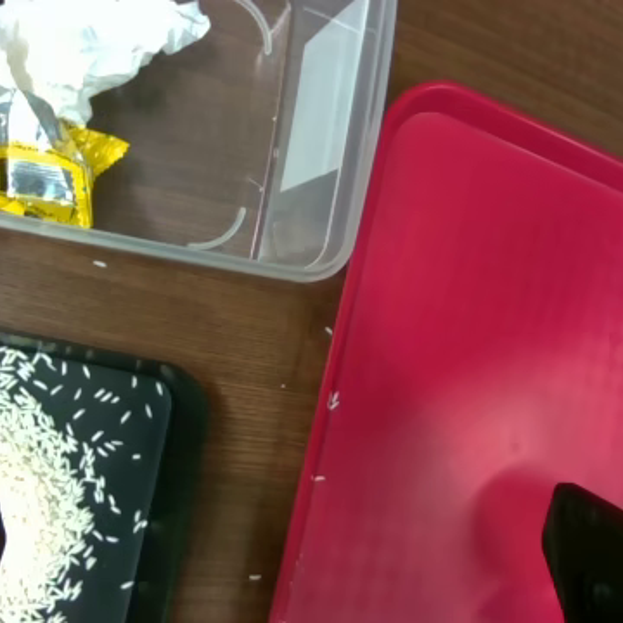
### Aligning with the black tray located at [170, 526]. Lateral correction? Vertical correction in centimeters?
Left by 5.5 centimetres / down by 15.4 centimetres

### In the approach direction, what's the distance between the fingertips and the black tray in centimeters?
14.0 centimetres

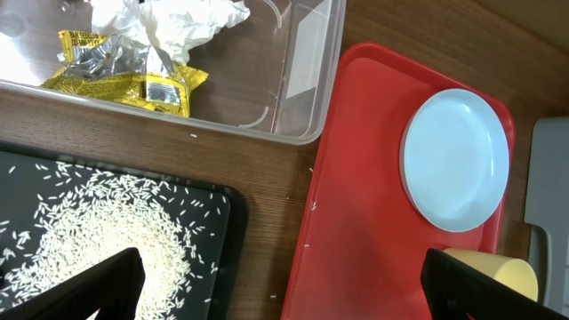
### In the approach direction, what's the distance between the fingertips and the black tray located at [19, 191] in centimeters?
12.8 centimetres

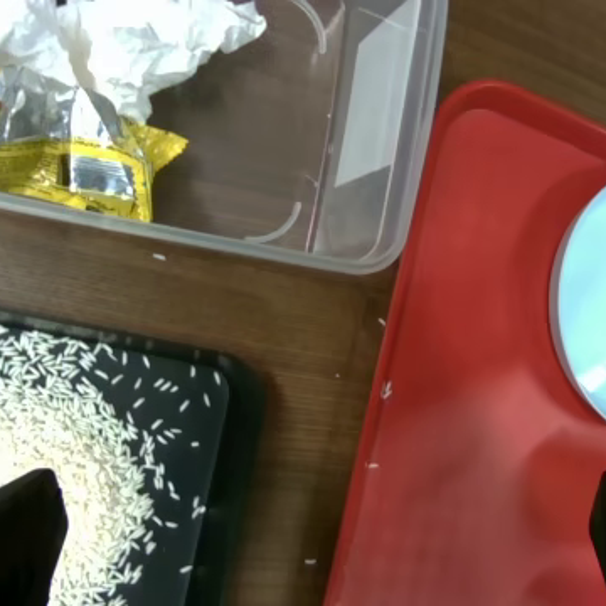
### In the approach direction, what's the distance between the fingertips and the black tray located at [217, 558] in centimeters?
12.7 centimetres

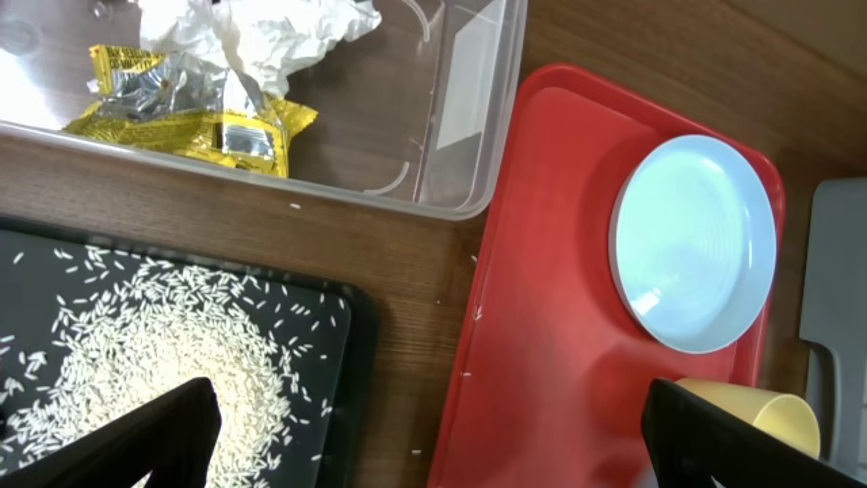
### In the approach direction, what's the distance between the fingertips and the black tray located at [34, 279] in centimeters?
13.2 centimetres

